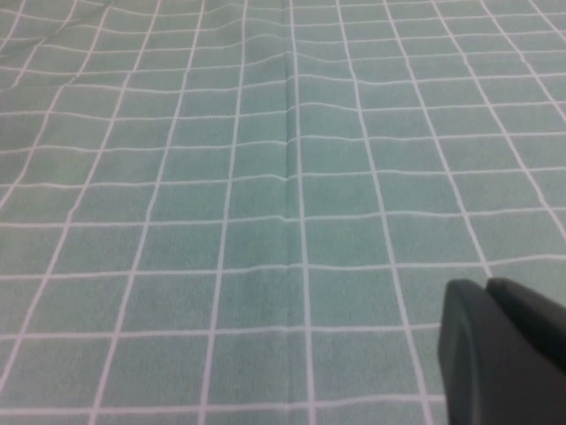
Taking pixel column 516, row 348 as the reference, pixel column 366, row 264 is farther away by 8.1 inches.
Looking through the camera, pixel column 136, row 64 is about 18.7 inches away.
The depth of pixel column 137, row 368 is 9.8 inches.
